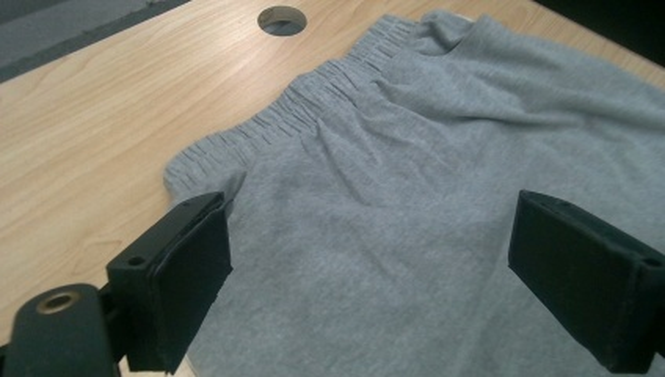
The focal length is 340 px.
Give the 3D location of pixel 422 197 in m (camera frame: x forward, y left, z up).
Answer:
(0.253, -0.066, -0.007)

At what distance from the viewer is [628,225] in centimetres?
25.3

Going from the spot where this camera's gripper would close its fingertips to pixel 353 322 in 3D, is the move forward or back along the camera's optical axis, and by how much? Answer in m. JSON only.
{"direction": "forward", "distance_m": 0.079}

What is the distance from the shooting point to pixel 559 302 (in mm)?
79

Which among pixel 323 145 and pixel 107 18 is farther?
pixel 107 18

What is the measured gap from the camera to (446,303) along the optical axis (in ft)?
0.676

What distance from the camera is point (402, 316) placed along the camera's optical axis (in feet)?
0.649

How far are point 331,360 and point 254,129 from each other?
16.7 cm

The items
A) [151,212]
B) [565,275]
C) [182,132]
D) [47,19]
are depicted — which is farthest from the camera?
[47,19]

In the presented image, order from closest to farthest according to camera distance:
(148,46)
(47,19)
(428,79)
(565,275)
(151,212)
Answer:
(565,275), (151,212), (428,79), (148,46), (47,19)

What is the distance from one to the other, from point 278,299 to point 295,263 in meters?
0.022

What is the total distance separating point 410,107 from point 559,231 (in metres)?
0.215

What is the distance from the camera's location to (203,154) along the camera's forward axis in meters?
0.230

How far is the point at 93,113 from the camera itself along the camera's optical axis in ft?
0.881

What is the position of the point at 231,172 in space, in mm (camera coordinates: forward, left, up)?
(215, 64, 10)

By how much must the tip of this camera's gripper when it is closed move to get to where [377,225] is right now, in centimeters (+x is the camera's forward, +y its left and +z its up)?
(10.0, -1.8, -1.6)

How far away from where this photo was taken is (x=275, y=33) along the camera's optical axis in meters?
0.344

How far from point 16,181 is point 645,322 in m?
0.329

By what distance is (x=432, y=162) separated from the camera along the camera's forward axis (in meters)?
0.266

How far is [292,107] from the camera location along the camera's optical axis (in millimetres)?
268

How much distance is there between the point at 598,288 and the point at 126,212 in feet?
0.833

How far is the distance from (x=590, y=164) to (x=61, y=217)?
0.400 m

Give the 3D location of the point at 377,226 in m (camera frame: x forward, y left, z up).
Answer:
(0.213, -0.027, -0.024)

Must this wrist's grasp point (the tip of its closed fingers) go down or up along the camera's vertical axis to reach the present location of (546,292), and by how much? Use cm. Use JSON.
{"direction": "down", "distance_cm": 1.8}

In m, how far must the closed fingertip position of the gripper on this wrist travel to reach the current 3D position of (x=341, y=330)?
0.105

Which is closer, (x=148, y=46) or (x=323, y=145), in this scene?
(x=323, y=145)
